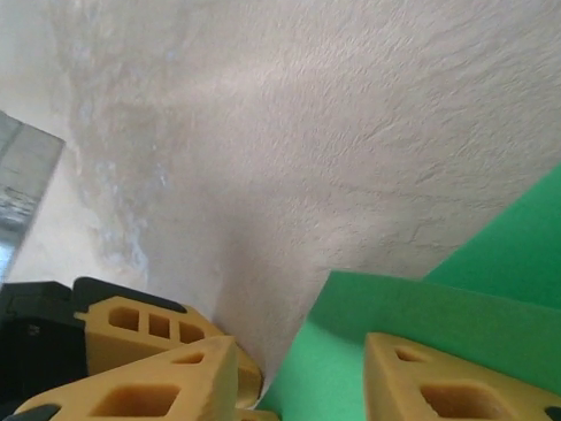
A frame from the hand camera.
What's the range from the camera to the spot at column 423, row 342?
8.5 cm.

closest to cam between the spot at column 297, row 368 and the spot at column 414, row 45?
The spot at column 414, row 45.

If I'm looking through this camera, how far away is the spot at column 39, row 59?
23.6 cm.

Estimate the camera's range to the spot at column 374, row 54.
10.9 cm.

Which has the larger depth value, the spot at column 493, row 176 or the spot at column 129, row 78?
The spot at column 129, row 78.

